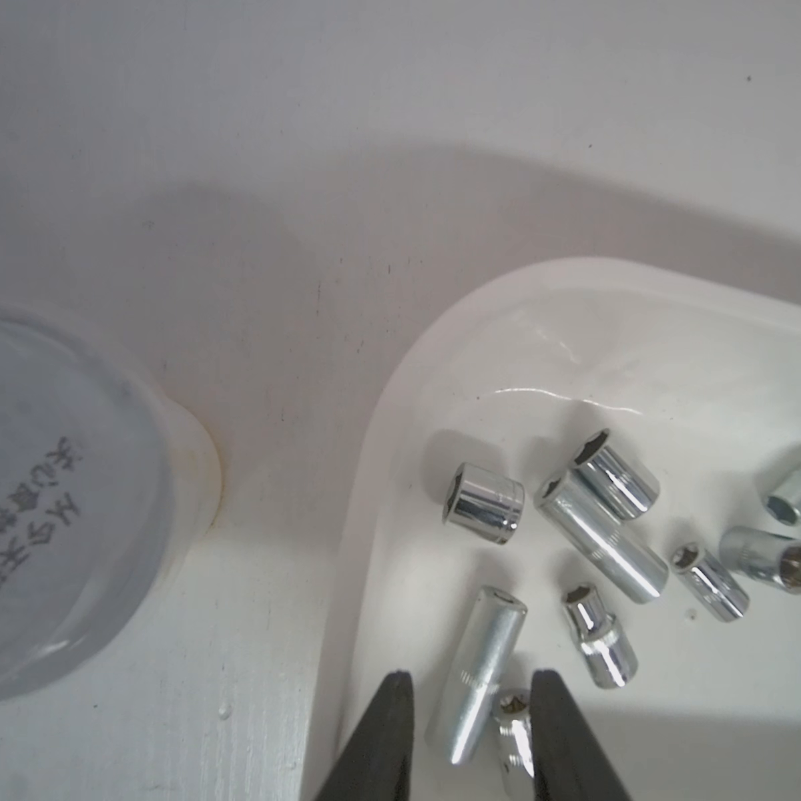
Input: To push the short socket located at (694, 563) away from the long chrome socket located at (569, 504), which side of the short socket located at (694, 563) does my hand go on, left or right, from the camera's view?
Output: left
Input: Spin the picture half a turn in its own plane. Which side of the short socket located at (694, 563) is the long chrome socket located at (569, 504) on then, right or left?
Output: right
